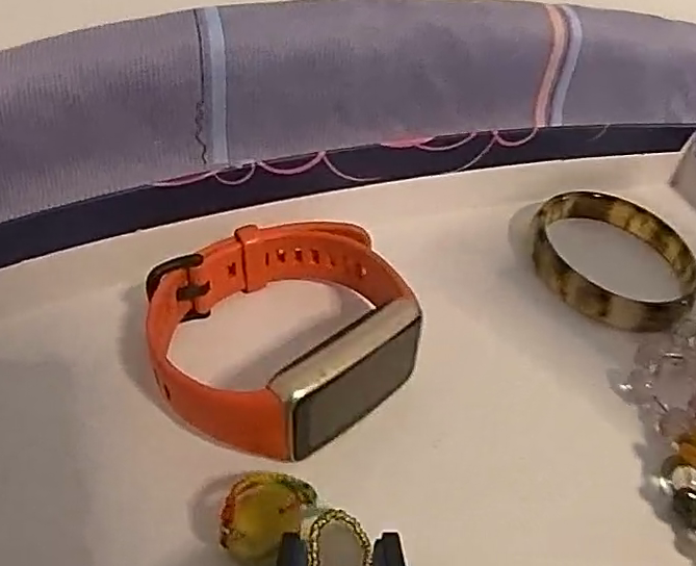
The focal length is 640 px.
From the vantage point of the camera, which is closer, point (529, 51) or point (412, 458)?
point (412, 458)

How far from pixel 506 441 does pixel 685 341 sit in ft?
0.23

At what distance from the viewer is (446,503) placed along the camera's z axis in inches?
5.39

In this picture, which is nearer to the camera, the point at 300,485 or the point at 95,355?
the point at 300,485

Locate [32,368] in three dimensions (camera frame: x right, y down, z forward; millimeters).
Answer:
(-83, 20, 154)

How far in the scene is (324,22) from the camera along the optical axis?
25.3 cm

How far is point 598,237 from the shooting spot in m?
0.22

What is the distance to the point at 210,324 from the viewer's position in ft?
0.56

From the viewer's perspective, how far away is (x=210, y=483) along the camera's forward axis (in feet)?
0.44

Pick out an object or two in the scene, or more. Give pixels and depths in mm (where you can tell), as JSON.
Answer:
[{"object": "white tray", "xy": [41, 513], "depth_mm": 125}, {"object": "small yellow-green beaded ring", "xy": [339, 562]}, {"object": "tortoiseshell bangle", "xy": [615, 258]}, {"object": "orange smartwatch band", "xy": [285, 367]}, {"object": "yellow bead ring", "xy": [259, 520]}]

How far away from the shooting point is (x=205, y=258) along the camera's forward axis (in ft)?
0.54

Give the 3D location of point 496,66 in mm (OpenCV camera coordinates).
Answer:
(69, -104, 284)

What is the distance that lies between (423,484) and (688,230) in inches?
6.52

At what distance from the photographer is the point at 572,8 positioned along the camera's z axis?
0.966 feet

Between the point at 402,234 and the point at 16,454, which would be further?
the point at 402,234

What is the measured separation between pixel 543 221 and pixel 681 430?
8.2cm

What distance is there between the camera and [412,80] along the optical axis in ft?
0.90

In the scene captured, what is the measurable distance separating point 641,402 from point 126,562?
0.456ft
